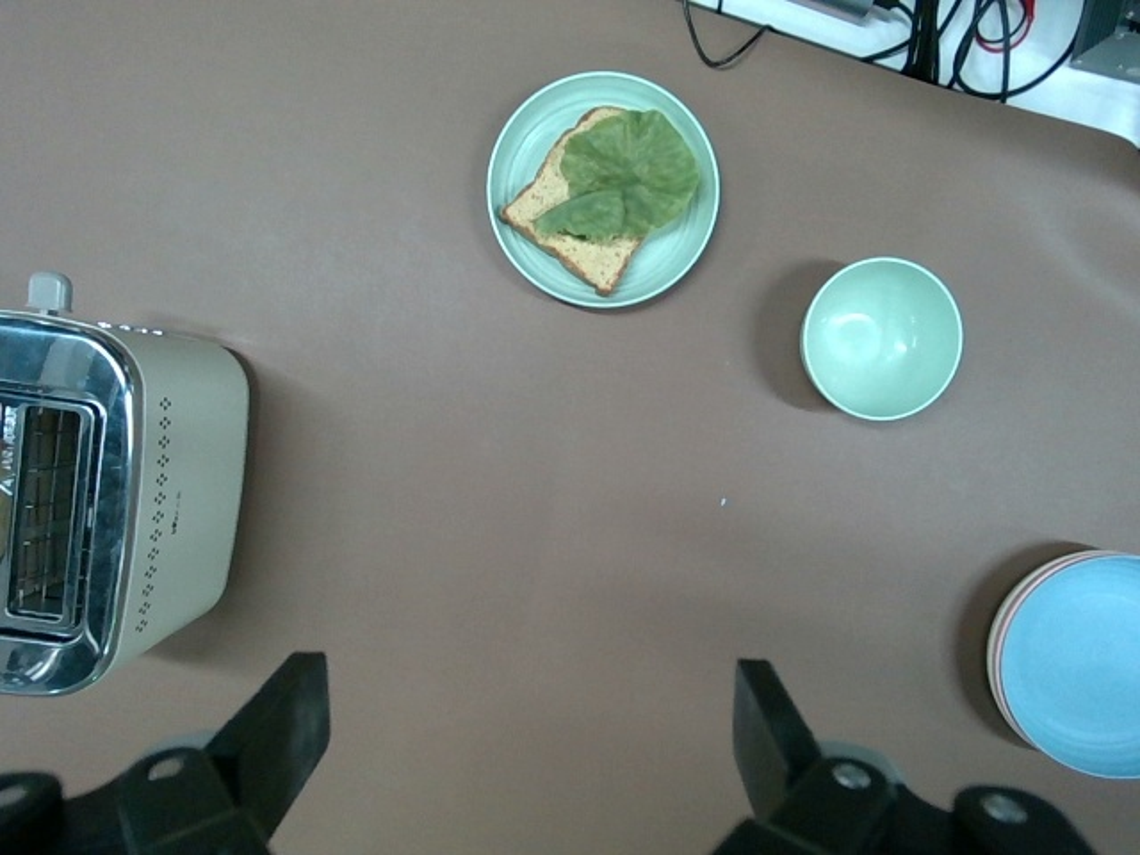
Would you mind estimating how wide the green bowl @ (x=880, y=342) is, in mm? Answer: 134 millimeters
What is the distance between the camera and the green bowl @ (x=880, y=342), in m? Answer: 0.612 meters
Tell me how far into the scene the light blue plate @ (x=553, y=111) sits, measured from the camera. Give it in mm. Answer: 600 millimeters
